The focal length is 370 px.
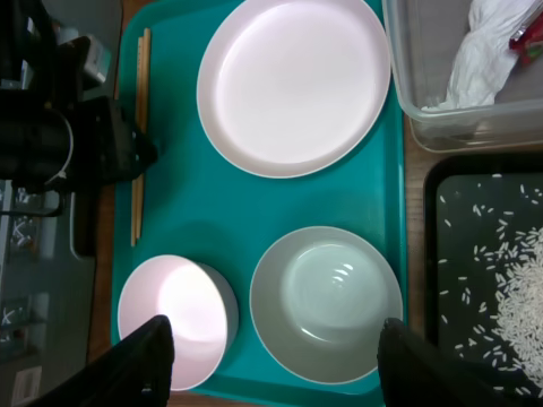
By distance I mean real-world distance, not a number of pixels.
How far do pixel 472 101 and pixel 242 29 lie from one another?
227mm

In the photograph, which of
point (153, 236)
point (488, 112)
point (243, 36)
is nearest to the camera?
point (488, 112)

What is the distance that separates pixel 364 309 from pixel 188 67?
308 mm

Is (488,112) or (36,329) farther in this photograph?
(36,329)

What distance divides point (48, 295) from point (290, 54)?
0.351 meters

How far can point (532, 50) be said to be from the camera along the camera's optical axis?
0.264 m

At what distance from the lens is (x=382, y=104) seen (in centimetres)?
30.5

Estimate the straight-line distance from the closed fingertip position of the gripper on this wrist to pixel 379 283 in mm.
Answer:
231

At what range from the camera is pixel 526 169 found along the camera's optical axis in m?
0.276

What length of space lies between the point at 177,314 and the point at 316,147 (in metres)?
0.219

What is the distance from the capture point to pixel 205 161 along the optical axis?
0.386 metres

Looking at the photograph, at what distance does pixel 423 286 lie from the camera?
11.71 inches

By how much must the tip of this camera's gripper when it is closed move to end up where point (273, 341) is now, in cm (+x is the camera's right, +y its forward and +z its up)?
(0.1, 21.0, -8.1)

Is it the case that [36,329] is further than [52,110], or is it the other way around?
[36,329]

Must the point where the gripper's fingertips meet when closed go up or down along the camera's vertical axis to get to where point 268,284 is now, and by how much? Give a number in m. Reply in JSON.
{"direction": "down", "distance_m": 0.036}

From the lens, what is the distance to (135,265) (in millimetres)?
410

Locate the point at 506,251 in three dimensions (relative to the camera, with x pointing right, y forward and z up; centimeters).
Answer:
(18.0, 27.8, -3.7)

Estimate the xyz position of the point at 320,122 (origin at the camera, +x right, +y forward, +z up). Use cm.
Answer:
(4.5, 33.7, 7.4)

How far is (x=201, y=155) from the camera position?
0.388m

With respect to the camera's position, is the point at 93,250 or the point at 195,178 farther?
the point at 93,250

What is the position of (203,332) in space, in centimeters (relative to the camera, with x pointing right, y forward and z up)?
(-6.8, 36.6, -12.9)

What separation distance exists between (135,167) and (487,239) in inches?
11.55

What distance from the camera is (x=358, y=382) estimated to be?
31.2 cm

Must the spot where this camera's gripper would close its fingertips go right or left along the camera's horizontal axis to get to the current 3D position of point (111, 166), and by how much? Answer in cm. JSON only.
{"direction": "left", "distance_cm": 12.8}

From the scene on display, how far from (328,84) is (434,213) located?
14.8 centimetres

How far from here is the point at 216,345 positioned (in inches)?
13.87

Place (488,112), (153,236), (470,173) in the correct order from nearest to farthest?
(488,112), (470,173), (153,236)
